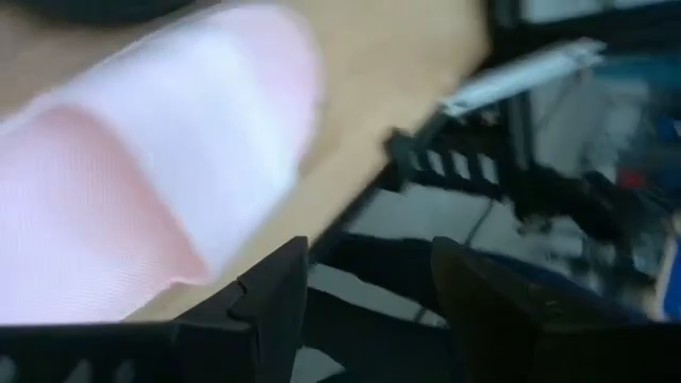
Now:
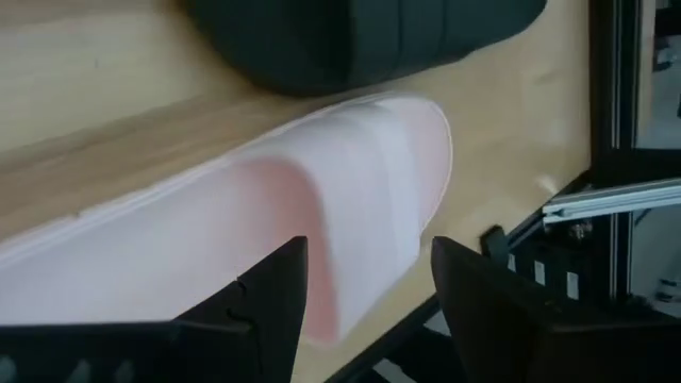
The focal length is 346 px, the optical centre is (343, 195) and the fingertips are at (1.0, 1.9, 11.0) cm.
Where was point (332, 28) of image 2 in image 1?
out of view
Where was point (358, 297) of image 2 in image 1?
[219, 236]
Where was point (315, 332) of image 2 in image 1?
[184, 272]
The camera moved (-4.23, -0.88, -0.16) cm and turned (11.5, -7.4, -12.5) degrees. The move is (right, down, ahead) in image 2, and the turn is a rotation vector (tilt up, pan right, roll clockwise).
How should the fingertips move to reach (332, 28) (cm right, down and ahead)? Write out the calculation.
In image 1: out of view, so can't triangulate
Estimated depth ≈ 14.6 cm
Right of the camera = (x - centre x) × depth / focal length = (332 - 343) × 14.6 / 346 = -0.5 cm
Down from the camera = (y - centre y) × depth / focal length = (28 - 195) × 14.6 / 346 = -7.0 cm
From the fingertips = (right, down, depth) - fingertips = (-0.5, -7.0, 14.6) - (1.0, 1.9, 11.0) = (-1.5, -8.9, 3.6) cm
Between the fingers? no
